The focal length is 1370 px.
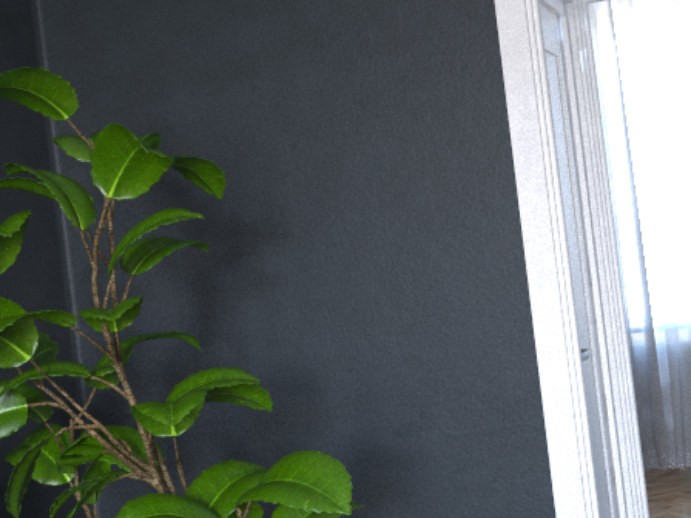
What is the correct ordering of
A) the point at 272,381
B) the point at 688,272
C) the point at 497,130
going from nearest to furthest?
the point at 497,130
the point at 272,381
the point at 688,272

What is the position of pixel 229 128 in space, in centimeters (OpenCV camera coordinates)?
(-33, -37, 383)

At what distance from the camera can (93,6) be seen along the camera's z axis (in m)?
3.94

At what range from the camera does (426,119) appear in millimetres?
3643

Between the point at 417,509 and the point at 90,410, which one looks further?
the point at 90,410

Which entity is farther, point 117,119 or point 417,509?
point 117,119

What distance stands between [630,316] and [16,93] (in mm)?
5790

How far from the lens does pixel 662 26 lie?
25.8 ft

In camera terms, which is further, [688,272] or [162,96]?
[688,272]

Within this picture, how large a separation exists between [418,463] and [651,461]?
468 cm

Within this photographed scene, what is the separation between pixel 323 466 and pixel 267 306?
1.41m

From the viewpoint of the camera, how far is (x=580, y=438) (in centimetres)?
352

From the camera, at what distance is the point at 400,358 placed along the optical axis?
12.1 ft

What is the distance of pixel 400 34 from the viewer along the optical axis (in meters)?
3.66

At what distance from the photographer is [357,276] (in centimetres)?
372

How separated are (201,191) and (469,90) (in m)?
0.82

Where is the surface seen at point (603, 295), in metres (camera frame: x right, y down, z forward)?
(0.83, 0.12, 4.41)

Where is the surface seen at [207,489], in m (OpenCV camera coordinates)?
(-0.28, 0.46, 2.74)

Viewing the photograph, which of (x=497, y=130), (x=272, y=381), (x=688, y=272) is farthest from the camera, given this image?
(x=688, y=272)

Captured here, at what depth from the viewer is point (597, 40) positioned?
7.98 meters

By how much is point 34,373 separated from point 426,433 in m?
1.24

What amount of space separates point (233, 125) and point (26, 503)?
46.3 inches

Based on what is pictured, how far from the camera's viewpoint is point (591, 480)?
353cm
